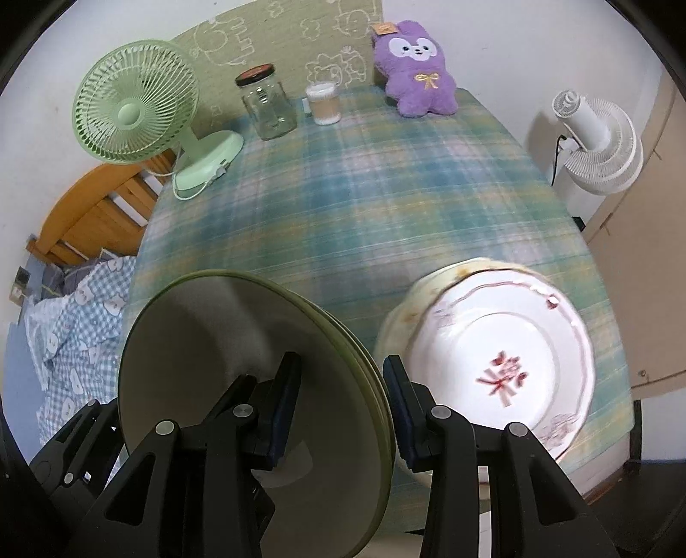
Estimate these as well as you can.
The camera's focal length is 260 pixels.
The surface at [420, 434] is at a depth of 3 in.
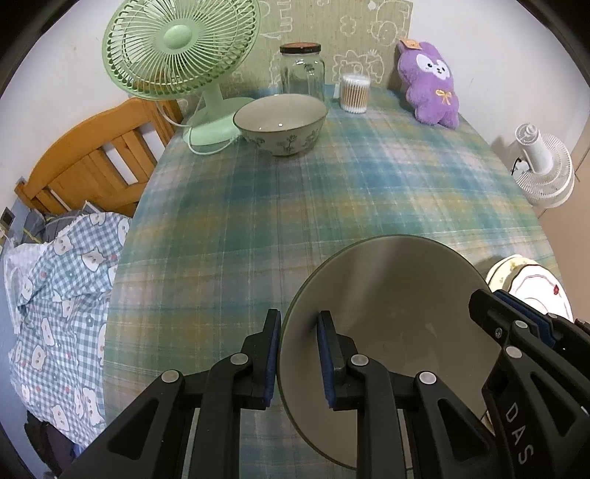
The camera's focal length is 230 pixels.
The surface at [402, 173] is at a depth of 11 in.
